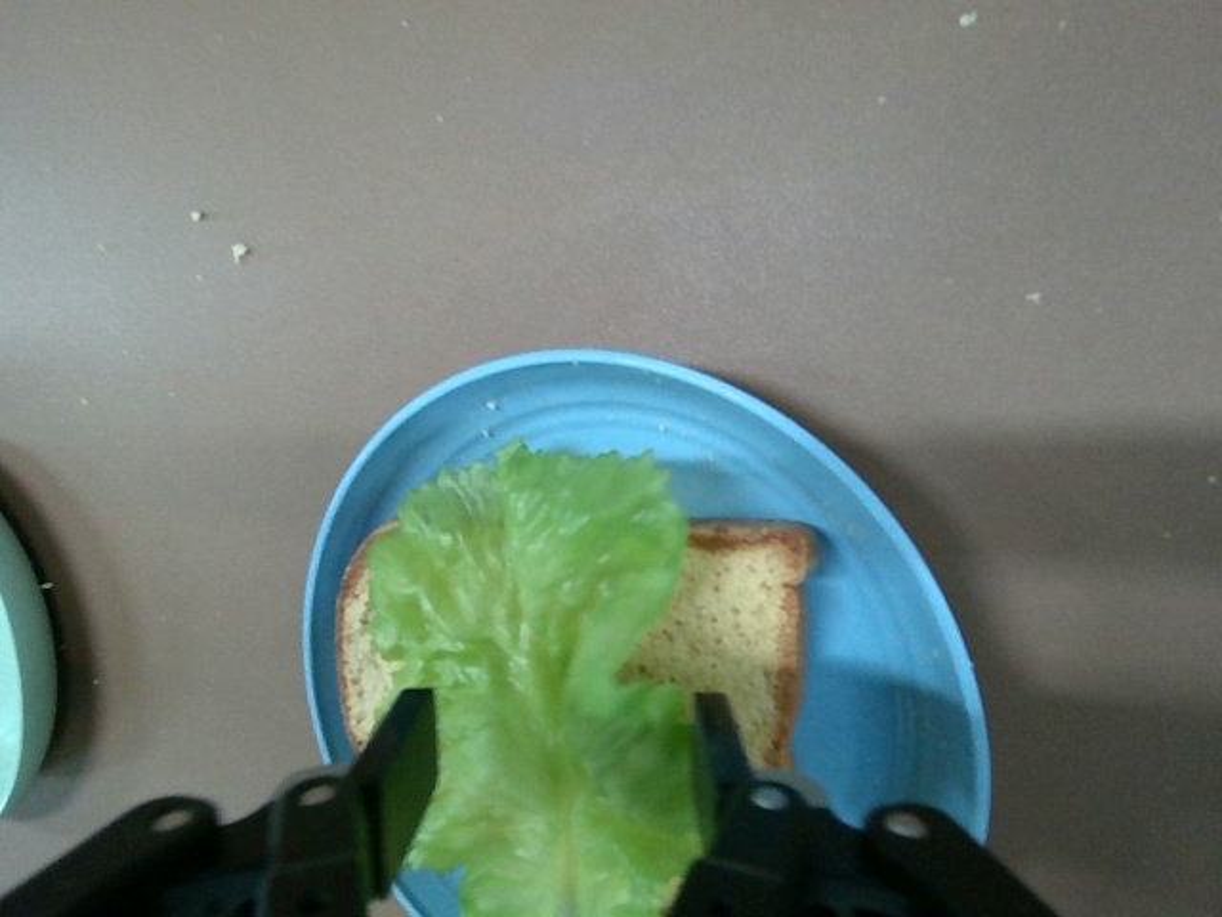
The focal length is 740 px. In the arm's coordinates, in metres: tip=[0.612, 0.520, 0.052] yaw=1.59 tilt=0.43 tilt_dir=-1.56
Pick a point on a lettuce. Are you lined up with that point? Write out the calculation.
Lettuce: at (537, 612)
Where the gripper would land: (602, 697)
Offset right in the picture ≈ -0.018 m
Offset up in the picture ≈ 0.019 m
Picture right, in the arm's axes = (cos(yaw), sin(yaw)) = (cos(1.59), sin(1.59)) = (-0.019, 1.000)
Picture up, in the arm's axes = (-sin(yaw), cos(yaw)) = (-1.000, -0.019)
Move = offset right × picture right + offset up × picture up = -0.018 × (-0.019, 1.000) + 0.019 × (-1.000, -0.019) = (-0.019, -0.018) m
Target = tip + move = (0.612, 0.520) + (-0.019, -0.018) = (0.593, 0.502) m
Length of the move = √((-0.019)² + (-0.018)²) = 0.026 m
Lined up (within 0.02 m)? 0.026 ≥ 0.02, so no
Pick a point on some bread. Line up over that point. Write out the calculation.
Bread: at (736, 612)
Where the gripper would land: (602, 697)
Offset right in the picture ≈ 0.029 m
Offset up in the picture ≈ 0.020 m
Picture right, in the arm's axes = (cos(yaw), sin(yaw)) = (cos(1.59), sin(1.59)) = (-0.019, 1.000)
Picture up, in the arm's axes = (-sin(yaw), cos(yaw)) = (-1.000, -0.019)
Move = offset right × picture right + offset up × picture up = 0.029 × (-0.019, 1.000) + 0.020 × (-1.000, -0.019) = (-0.021, 0.029) m
Target = tip + move = (0.612, 0.520) + (-0.021, 0.029) = (0.591, 0.549) m
Length of the move = √((-0.021)² + 0.029²) = 0.036 m
Lined up to begin with (within 0.02 m)? 0.036 ≥ 0.02, so no
